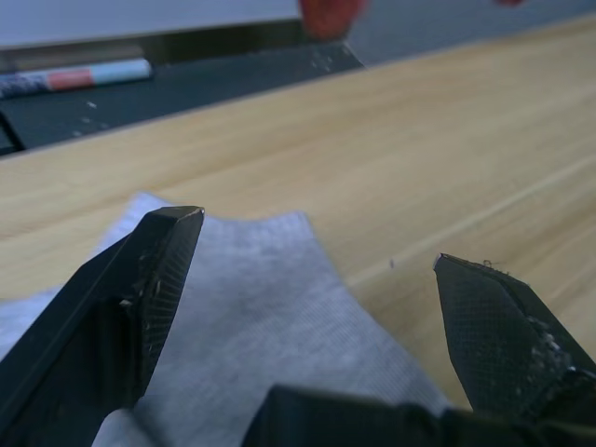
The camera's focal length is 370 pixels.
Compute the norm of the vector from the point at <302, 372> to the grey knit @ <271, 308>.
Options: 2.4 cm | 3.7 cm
2.4 cm
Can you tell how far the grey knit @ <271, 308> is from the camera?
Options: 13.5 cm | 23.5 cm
13.5 cm
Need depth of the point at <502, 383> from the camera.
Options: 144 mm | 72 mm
72 mm
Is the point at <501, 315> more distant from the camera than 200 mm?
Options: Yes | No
No
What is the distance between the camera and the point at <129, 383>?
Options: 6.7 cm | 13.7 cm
6.7 cm
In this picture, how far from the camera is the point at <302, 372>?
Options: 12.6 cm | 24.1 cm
12.6 cm
